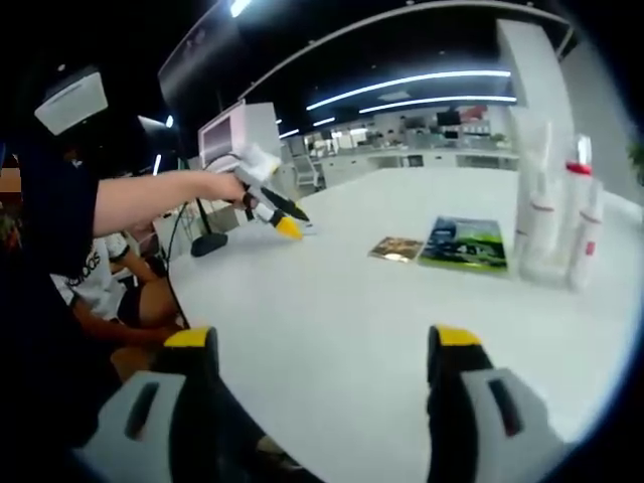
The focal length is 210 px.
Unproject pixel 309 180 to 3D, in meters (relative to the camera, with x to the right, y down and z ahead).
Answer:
(-0.191, -0.936, 3.321)

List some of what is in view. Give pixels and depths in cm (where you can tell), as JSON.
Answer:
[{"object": "gold sachet", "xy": [395, 248], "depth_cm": 28.9}, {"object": "white bottles", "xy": [551, 216]}, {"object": "green packet", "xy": [464, 243], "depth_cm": 24.4}]

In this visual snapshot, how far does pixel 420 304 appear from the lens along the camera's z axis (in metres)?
0.18

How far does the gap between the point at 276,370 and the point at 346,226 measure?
305mm

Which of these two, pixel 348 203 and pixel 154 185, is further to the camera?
pixel 348 203

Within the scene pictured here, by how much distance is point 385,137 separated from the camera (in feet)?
14.03

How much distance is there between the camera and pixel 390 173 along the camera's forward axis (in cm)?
90.3

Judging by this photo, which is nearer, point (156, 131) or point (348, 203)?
point (348, 203)

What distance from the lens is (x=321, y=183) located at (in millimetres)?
3302

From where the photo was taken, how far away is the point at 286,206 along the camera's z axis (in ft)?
1.36

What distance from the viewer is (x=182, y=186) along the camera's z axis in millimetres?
311

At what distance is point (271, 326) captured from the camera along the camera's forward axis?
0.643 feet

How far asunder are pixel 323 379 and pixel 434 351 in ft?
0.29

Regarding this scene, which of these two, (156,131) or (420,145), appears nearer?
(156,131)

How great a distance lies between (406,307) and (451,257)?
102 mm

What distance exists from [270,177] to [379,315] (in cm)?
31.5

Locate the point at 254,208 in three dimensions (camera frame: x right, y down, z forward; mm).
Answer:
(-129, -57, 388)

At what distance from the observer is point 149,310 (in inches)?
19.06
